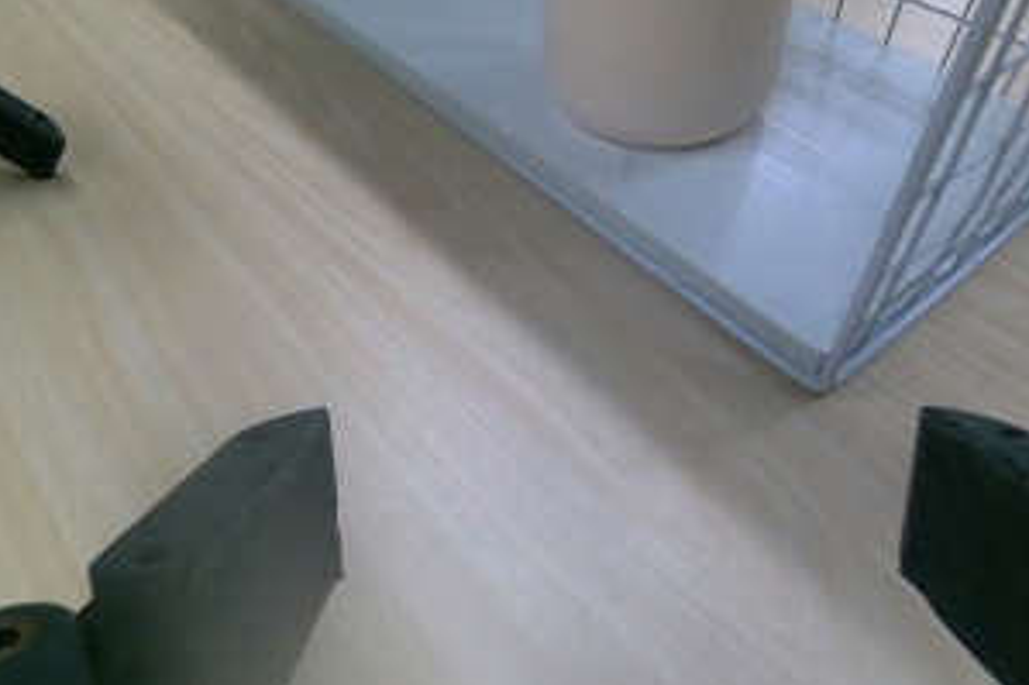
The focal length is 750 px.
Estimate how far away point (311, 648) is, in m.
0.173
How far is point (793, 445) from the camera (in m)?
0.205
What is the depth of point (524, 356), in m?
0.226
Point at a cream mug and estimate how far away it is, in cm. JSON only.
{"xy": [662, 53], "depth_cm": 22.7}
